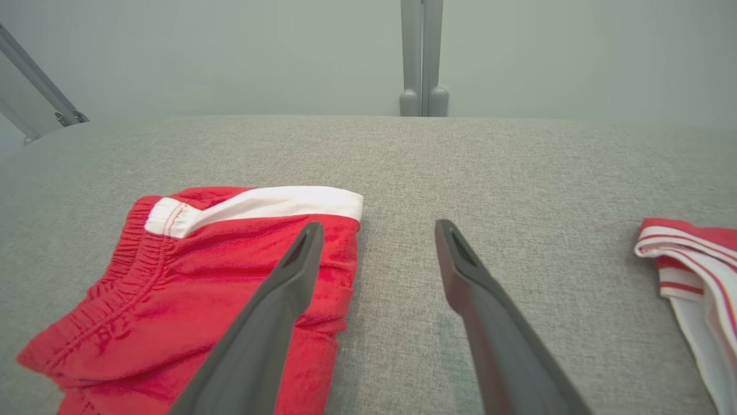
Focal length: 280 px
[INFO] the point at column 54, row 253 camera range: 0.225 m
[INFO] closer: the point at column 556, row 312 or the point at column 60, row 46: The point at column 556, row 312
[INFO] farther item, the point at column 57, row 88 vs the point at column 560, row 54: The point at column 57, row 88
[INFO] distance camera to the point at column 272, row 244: 0.159 m
